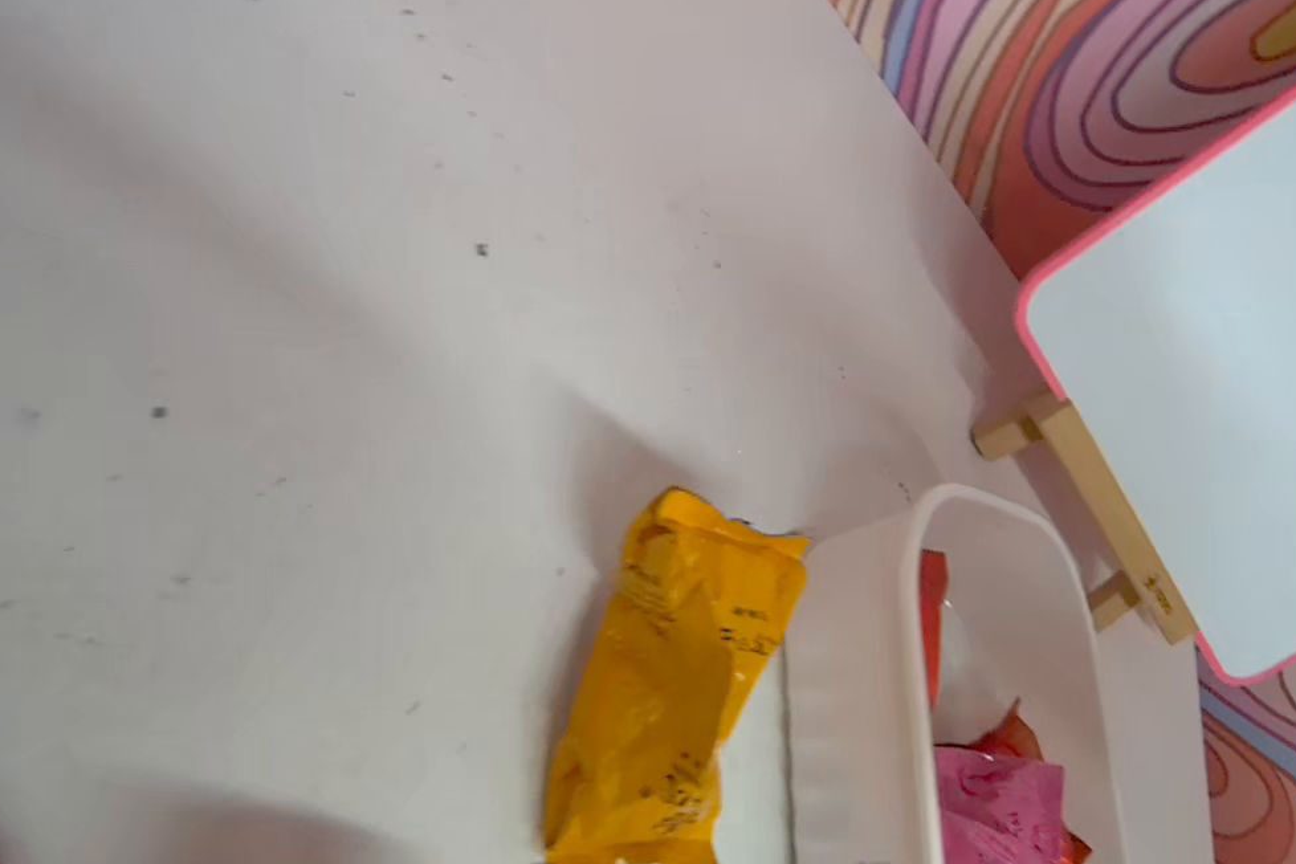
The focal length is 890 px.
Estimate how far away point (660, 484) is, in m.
0.31
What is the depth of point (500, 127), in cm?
29.3
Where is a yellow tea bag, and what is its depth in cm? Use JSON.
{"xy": [713, 581], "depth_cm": 24.4}
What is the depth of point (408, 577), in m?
0.23
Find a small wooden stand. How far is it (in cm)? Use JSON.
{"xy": [1048, 420], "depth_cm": 47.0}
